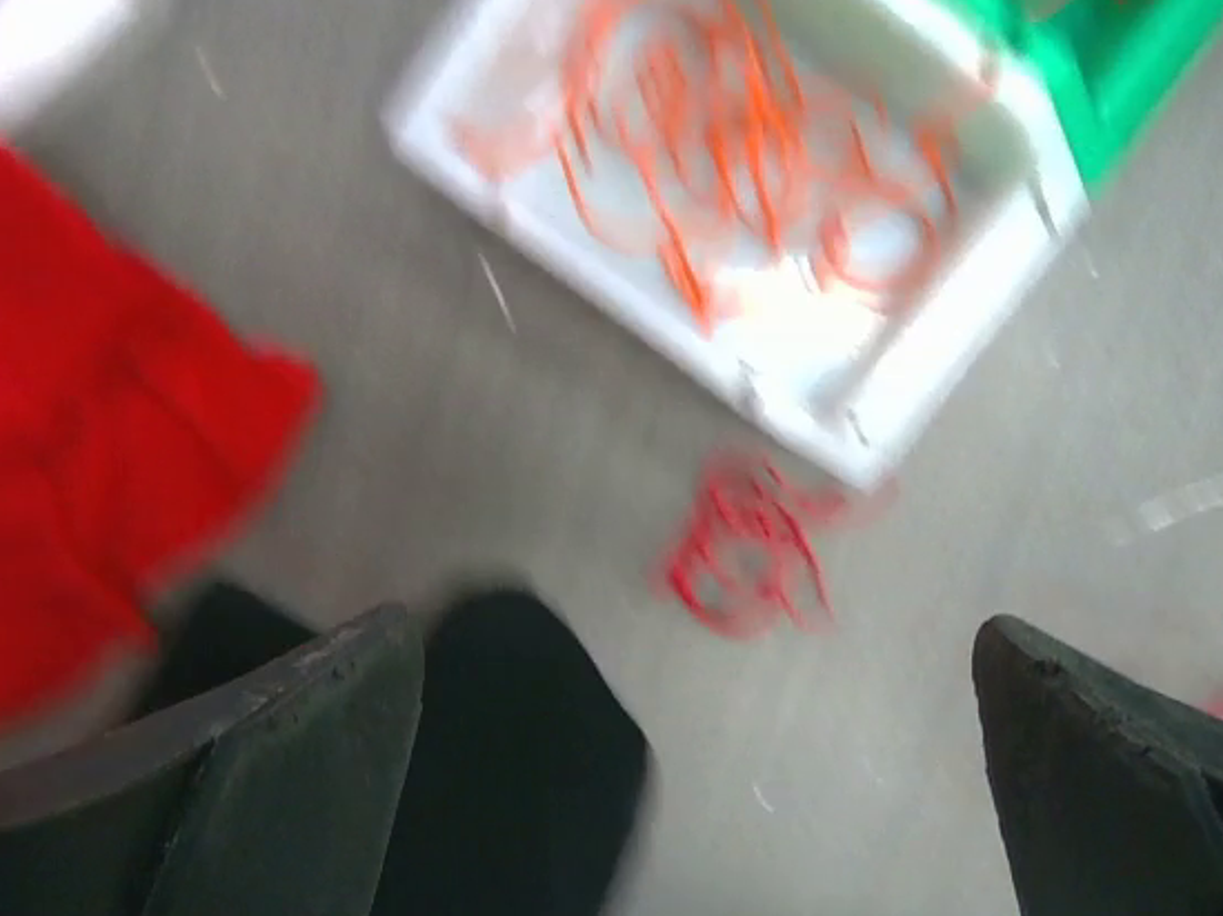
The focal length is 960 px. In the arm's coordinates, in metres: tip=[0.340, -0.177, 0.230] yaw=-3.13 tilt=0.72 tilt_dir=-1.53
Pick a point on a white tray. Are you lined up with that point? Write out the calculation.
White tray: at (837, 379)
Going straight down, the gripper lands at: (713, 469)
Offset right in the image ≈ 0.044 m
Offset up in the image ≈ 0.033 m
Image right, in the arm's axes = (cos(yaw), sin(yaw)) = (cos(-3.13), sin(-3.13)) = (-1.000, -0.012)
Image up, in the arm's axes = (-sin(yaw), cos(yaw)) = (0.012, -1.000)
Move = offset right * image right + offset up * image up = 0.044 * (-1.000, -0.012) + 0.033 * (0.012, -1.000) = (-0.044, -0.034) m
Goal = tip + move = (0.340, -0.177) + (-0.044, -0.034) = (0.296, -0.211) m
Length of the move = sqrt((-0.044)^2 + (-0.034)^2) = 0.056 m
Lined up (within 0.02 m)? 0.056 >= 0.02, so no
